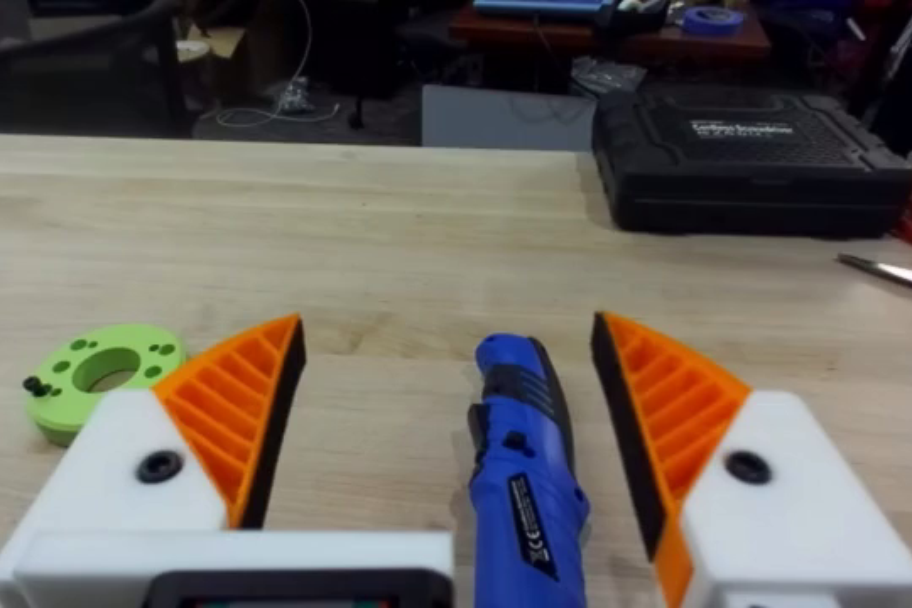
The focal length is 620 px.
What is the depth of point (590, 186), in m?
0.579
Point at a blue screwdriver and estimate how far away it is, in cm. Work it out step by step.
Location: (526, 465)
Edges: (473, 471), (574, 469)
Size in pixels = √((574 − 473)² + (471 − 469)²) = 101 px
Real size ≈ 4.9 cm
Distance = focal length × real size / size in pixels = 620 × 4.9 / 101 = 30.1 cm
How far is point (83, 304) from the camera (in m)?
0.451
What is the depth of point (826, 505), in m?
0.112
